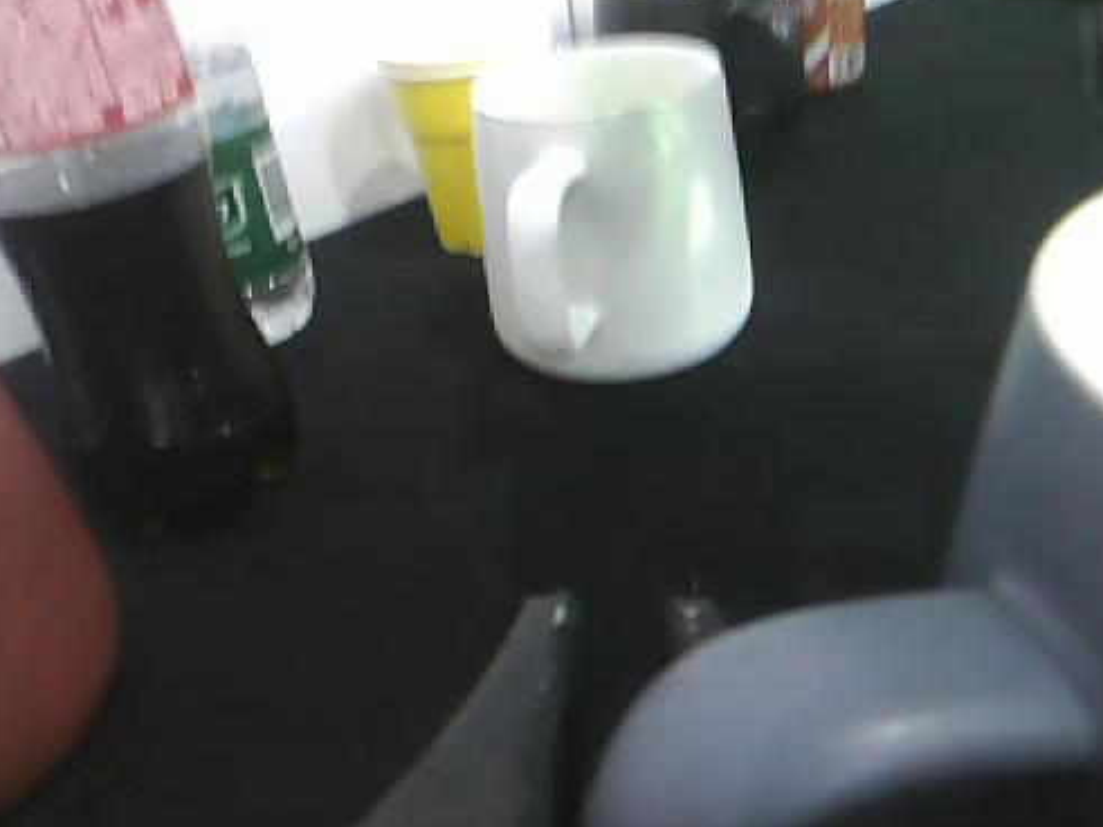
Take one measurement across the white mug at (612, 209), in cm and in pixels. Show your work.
Physical size ~ 8.1 cm
Opposite edges: (485, 221), (744, 198)
Size in the image = sqrt((744 - 485)**2 + (221 - 198)**2) = 260 px
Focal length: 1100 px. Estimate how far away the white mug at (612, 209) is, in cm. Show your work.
Depth = focal length * physical size / size in the image = 1100 * 8.1 / 260 = 34.3 cm
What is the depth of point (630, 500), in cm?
28.2
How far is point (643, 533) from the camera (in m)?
0.269
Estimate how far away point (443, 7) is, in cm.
50.3
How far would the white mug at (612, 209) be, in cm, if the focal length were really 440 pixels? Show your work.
Depth = focal length * physical size / size in the image = 440 * 8.1 / 260 = 13.7 cm
